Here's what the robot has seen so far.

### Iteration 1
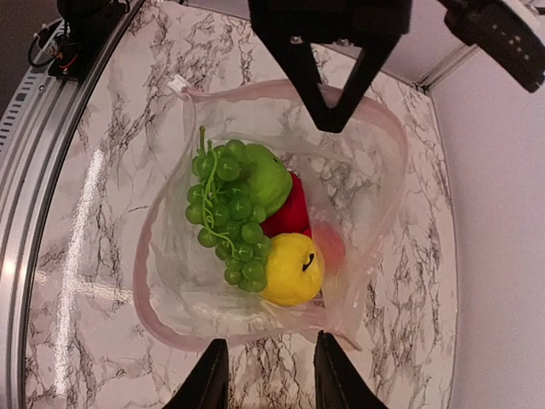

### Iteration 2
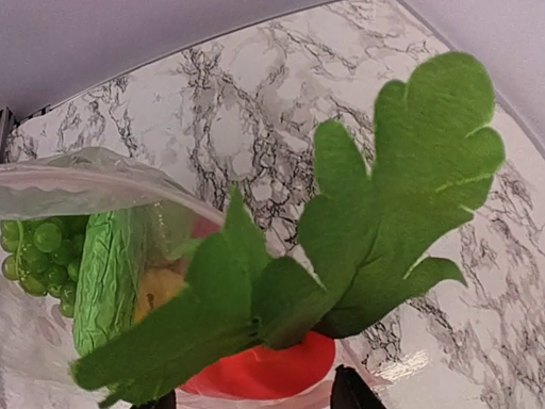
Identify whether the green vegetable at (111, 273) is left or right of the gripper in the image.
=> left
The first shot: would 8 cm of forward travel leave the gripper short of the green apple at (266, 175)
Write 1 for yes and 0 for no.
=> 1
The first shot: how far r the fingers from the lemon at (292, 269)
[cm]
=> 17.9
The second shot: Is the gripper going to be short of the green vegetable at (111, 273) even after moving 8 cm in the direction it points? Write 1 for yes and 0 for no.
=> 1
